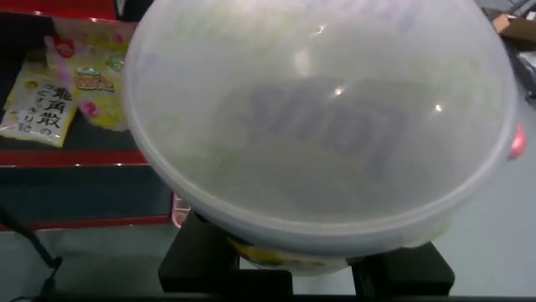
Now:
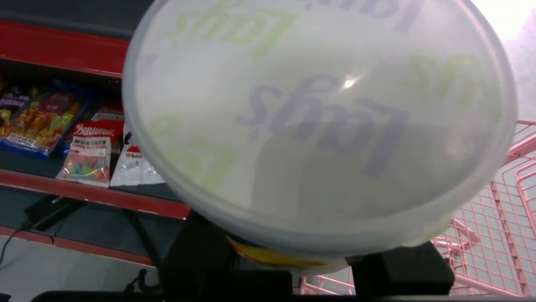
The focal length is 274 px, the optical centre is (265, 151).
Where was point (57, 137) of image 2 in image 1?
out of view
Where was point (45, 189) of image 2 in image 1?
out of view
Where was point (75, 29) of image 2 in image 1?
out of view
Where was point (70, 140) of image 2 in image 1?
out of view
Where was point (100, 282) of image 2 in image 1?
out of view
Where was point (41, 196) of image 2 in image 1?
out of view
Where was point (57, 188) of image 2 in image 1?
out of view
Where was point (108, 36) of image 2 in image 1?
out of view
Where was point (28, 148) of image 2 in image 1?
out of view
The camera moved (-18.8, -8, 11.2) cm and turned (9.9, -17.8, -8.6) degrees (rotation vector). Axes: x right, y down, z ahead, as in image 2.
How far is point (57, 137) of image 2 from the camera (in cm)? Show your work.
Match in image 1: out of view, so can't triangulate
Depth by eye ≈ 68.3 cm
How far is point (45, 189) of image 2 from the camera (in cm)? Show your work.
Match in image 1: out of view, so can't triangulate
Depth by eye ≈ 66.4 cm
